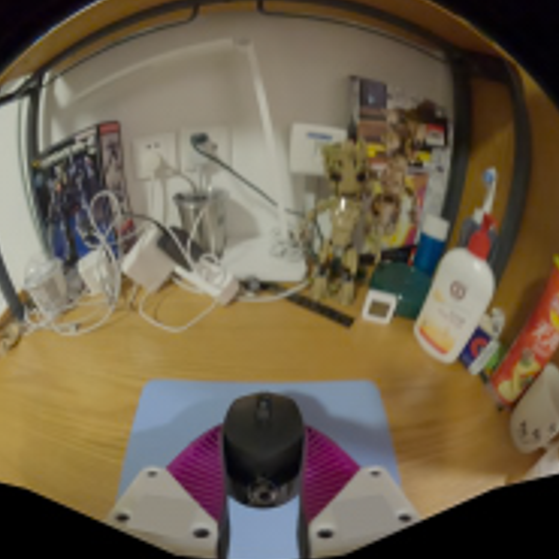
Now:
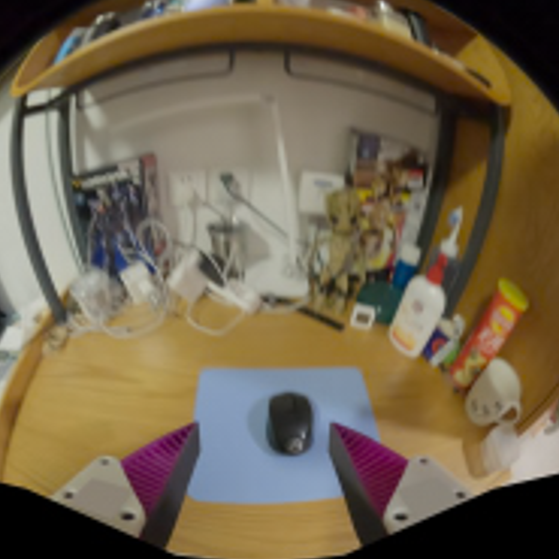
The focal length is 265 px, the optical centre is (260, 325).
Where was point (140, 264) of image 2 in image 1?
[99, 248]
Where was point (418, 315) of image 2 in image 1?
[458, 302]
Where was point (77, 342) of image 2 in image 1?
[27, 341]
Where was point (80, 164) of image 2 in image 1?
[45, 146]
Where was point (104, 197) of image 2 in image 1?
[61, 175]
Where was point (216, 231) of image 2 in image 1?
[184, 201]
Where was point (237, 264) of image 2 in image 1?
[209, 240]
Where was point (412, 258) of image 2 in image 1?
[438, 232]
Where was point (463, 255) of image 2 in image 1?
[500, 230]
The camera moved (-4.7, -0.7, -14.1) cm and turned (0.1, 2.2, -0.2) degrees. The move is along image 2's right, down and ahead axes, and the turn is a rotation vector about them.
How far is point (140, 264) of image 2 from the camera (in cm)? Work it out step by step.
In image 1: (99, 248)
Lens distortion: too large to triangulate
Estimated depth ~ 54.8 cm
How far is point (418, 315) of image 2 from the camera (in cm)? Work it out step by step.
In image 1: (458, 302)
Lens distortion: too large to triangulate
Estimated depth ~ 39.2 cm
